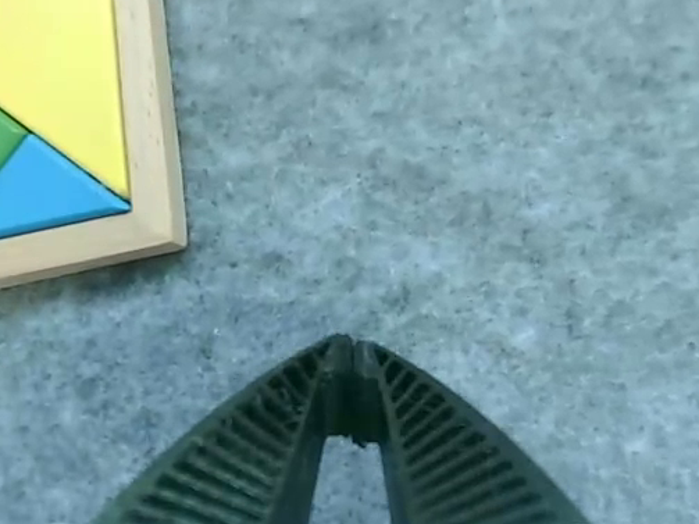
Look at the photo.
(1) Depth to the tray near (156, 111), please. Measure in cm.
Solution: About 15.2 centimeters from the camera.
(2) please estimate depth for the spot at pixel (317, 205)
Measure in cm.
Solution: About 14.9 centimeters from the camera.
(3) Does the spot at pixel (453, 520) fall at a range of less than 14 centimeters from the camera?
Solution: Yes.
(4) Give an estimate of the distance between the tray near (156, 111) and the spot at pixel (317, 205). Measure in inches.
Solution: roughly 1.8 inches
